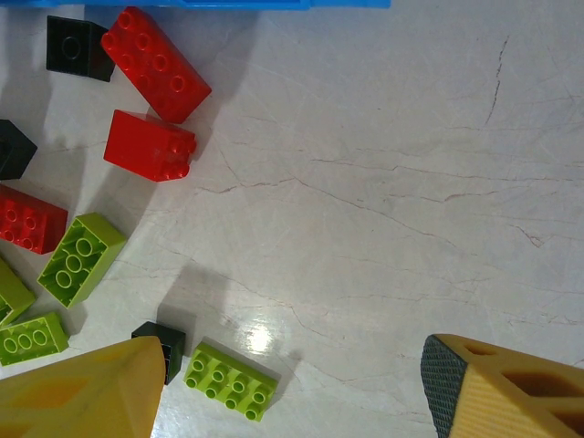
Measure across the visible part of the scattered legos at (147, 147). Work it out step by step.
Real size ~ 4.9 cm
Endpoints: (109, 135), (189, 161)
Size in the image = sqrt((189 - 109)**2 + (161 - 135)**2) = 84 px
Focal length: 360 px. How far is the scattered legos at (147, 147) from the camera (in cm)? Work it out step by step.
Depth = focal length * real size / size in the image = 360 * 4.9 / 84 = 21.0 cm
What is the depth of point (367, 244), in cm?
22.4
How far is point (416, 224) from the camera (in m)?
0.215
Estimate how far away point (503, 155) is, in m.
0.198
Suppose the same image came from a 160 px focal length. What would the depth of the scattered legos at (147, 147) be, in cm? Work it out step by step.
Depth = focal length * real size / size in the image = 160 * 4.9 / 84 = 9.3 cm
